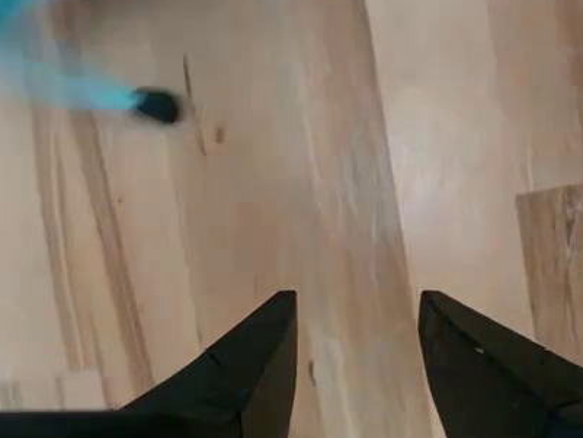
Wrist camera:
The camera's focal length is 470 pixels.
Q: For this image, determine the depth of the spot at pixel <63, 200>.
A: About 19.7 centimeters from the camera.
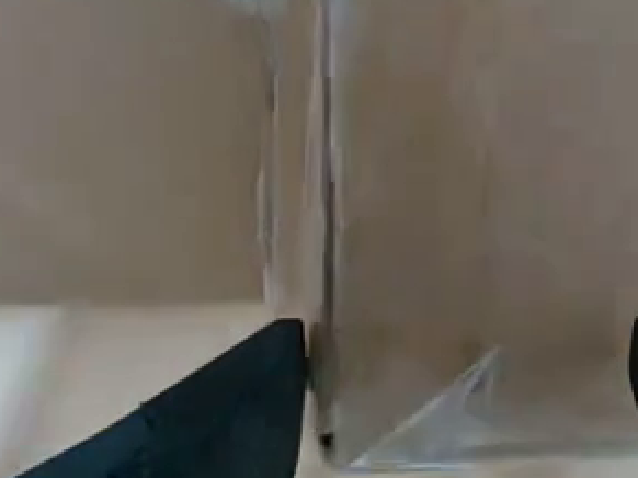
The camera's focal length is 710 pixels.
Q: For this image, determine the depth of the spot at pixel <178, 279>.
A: About 20.0 centimeters from the camera.
